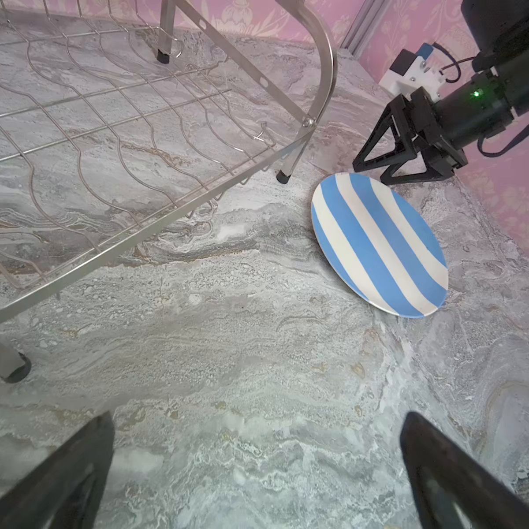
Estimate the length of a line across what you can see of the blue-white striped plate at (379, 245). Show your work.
Real span ≈ 20.1 cm
Opposite edges: (319, 185), (439, 305)
Span in pixels = √((439 − 319)² + (305 − 185)²) = 170 px
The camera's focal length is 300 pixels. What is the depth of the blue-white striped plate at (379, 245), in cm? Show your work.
Distance = focal length × real span ÷ span in pixels = 300 × 20.1 ÷ 170 = 35.5 cm
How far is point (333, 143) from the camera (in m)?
0.47
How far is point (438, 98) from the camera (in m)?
0.34
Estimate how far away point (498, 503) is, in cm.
6.2
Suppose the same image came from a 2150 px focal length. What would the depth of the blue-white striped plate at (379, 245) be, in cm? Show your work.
Distance = focal length × real span ÷ span in pixels = 2150 × 20.1 ÷ 170 = 254.2 cm
